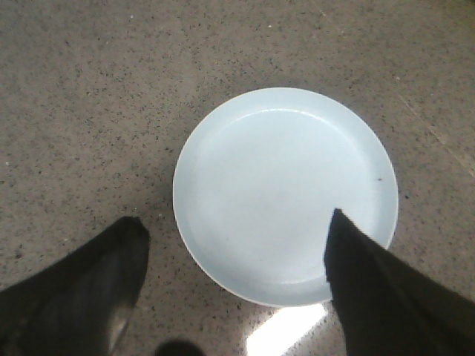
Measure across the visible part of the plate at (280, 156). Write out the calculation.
Physical span ≈ 18.3 cm
Edge pixels: (200, 267), (363, 122)
Span in pixels = √((363 − 200)² + (267 − 122)²) = 218 px
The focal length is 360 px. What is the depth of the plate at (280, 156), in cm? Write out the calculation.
Depth = focal length × physical span / span in pixels = 360 × 18.3 / 218 = 30.2 cm
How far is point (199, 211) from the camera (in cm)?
30.4
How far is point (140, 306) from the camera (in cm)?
28.9
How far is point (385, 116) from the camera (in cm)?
34.2
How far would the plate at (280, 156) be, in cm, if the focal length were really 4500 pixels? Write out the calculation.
Depth = focal length × physical span / span in pixels = 4500 × 18.3 / 218 = 377.8 cm
